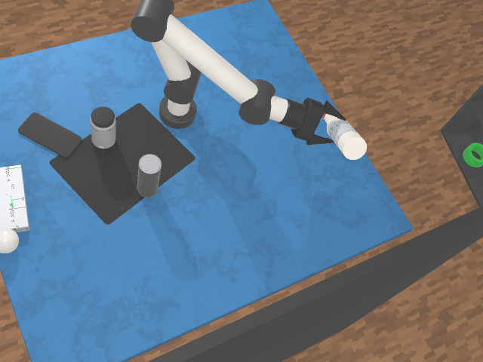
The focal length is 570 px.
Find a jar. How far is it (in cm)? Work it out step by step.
Location: (103, 127)
Opposite edges: (90, 127), (115, 127)
Span in the image = 115 - 90 = 25 px
Physical span ≈ 5.8 cm
Depth = focal length × physical span / span in the image = 570 × 5.8 / 25 = 132.2 cm
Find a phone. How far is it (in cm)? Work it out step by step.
Location: (50, 134)
Opposite edges: (25, 121), (75, 148)
Span in the image = √((75 - 25)² + (148 - 121)²) = 57 px
Physical span ≈ 15.0 cm
Depth = focal length × physical span / span in the image = 570 × 15.0 / 57 = 150.0 cm
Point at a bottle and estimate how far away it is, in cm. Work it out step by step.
Location: (345, 137)
Opposite edges: (334, 141), (352, 127)
Span in the image = √((352 - 334)² + (141 - 127)²) = 23 px
Physical span ≈ 5.5 cm
Depth = focal length × physical span / span in the image = 570 × 5.5 / 23 = 136.3 cm
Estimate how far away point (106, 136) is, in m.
1.42
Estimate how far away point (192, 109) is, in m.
1.54
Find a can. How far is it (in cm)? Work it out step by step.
Location: (149, 175)
Opposite edges: (138, 174), (159, 177)
Span in the image = √((159 - 138)² + (177 - 174)²) = 21 px
Physical span ≈ 4.9 cm
Depth = focal length × physical span / span in the image = 570 × 4.9 / 21 = 133.0 cm
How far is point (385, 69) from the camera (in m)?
2.82
